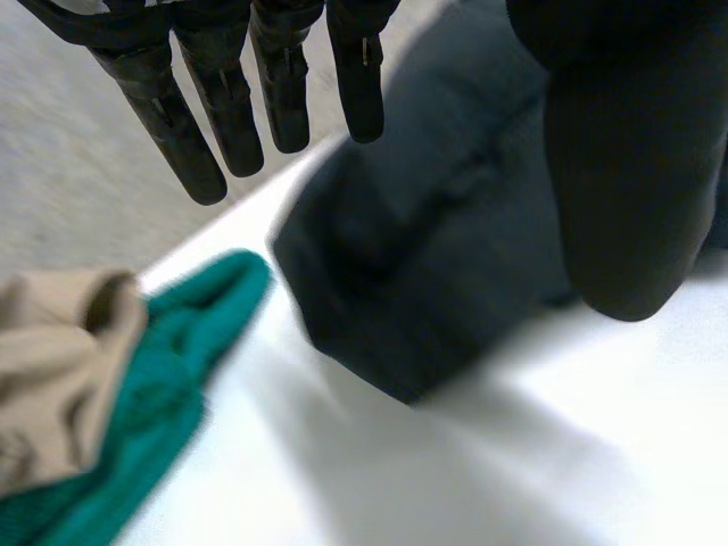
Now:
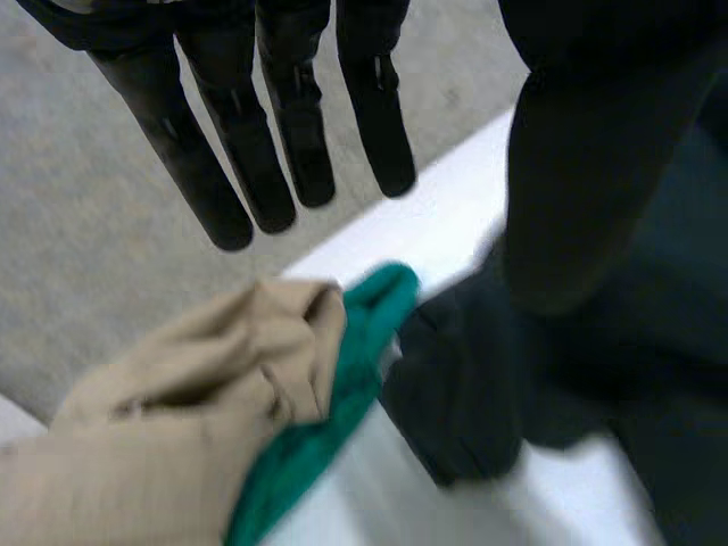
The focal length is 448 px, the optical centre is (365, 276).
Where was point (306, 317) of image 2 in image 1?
[89, 324]
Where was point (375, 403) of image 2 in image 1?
[190, 436]
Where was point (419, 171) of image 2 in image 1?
[294, 160]
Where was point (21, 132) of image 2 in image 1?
out of view
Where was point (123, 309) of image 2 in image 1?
out of view
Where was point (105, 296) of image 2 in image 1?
out of view
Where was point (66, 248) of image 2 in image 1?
out of view
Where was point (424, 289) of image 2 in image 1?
[281, 283]
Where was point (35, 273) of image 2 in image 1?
out of view
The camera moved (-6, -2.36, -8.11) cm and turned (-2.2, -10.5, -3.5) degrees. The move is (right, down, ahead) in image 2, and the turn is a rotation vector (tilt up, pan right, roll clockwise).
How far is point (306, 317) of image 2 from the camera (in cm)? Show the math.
In image 1: (89, 324)
Lens distortion: small
With the camera's turn undone = (89, 324) rotated by (2.2, 10.5, 3.5) degrees = (191, 290)
Parallax in x = 191 - 306 = -115 px
Pixels from centre = 191 - 365 = -174 px
Depth = (focal length * move right - pixels from centre * move ahead) / parallax = (448 * (-6) - (-174) * (-8.11)) / (-115) = (-2688 - 1411.14) / (-115) = -4099.14 / (-115) = 35.6 cm
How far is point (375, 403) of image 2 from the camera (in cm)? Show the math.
In image 1: (190, 436)
Lens distortion: small
With the camera's turn undone = (190, 436) rotated by (2.2, 10.5, 3.5) degrees = (273, 401)
Parallax in x = 273 - 375 = -102 px
Pixels from centre = 273 - 365 = -92 px
Depth = (focal length * move right - pixels from centre * move ahead) / parallax = (448 * (-6) - (-92) * (-8.11)) / (-102) = (-2688 - 746.12) / (-102) = -3434.12 / (-102) = 33.7 cm
